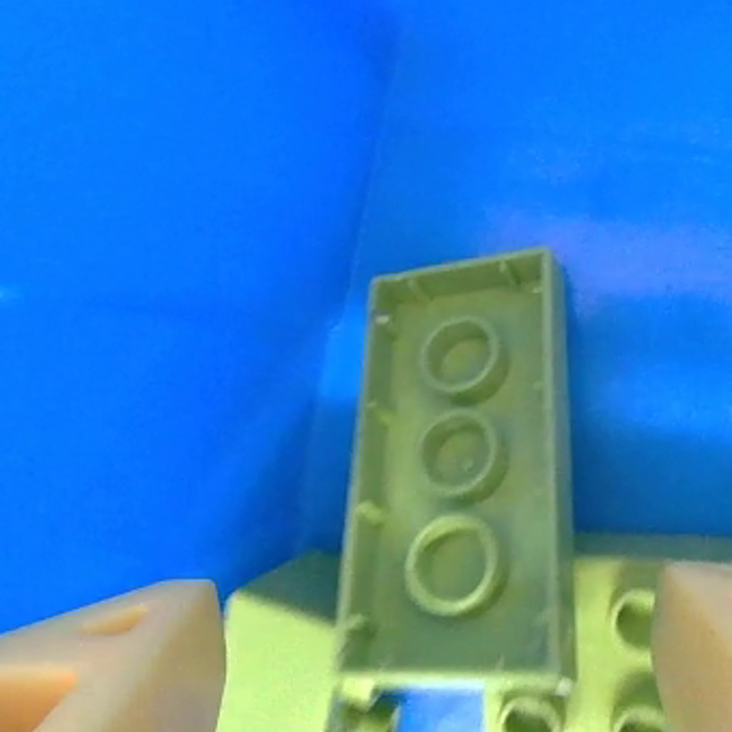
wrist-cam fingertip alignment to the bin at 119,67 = left: 33 millimeters, then up: 56 millimeters
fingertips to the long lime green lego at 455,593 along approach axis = 18 millimeters
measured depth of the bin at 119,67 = 88 millimeters
